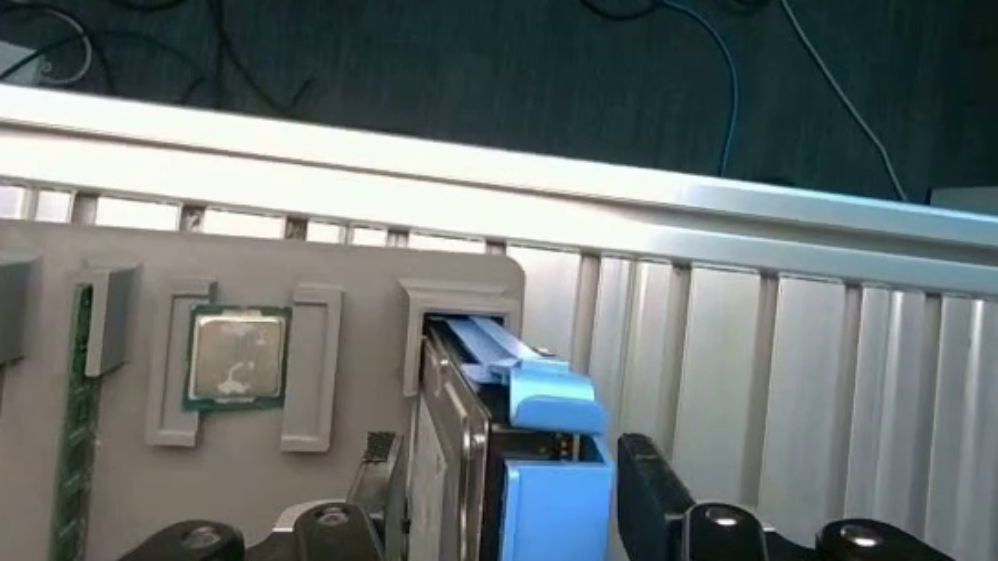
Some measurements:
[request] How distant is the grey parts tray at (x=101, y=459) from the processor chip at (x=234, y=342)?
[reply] 0.065 m.
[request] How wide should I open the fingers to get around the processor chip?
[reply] 0.033 m.
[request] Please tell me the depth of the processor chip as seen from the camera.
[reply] 0.262 m.
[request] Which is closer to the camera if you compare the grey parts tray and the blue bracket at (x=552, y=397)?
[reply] The blue bracket.
